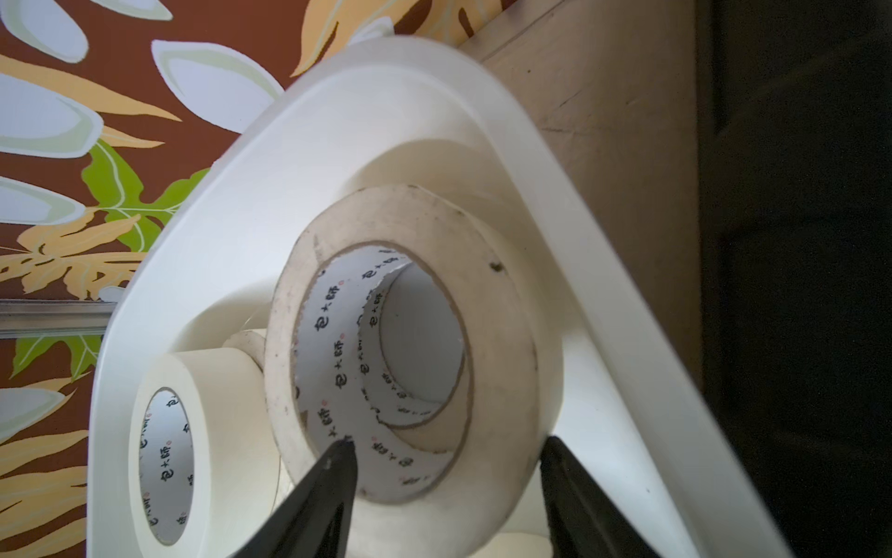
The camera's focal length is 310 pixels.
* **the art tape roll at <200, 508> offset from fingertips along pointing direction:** 1.1 inches.
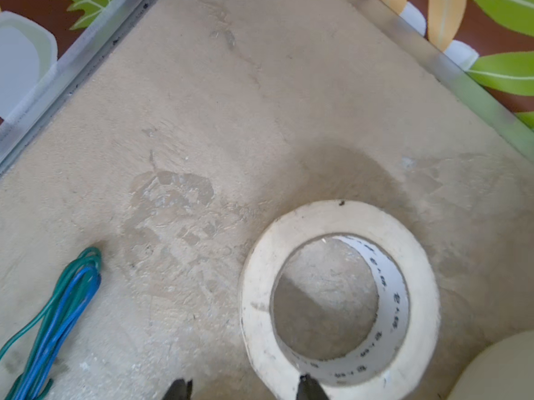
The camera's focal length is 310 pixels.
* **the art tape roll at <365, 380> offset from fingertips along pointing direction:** 2.1 inches.
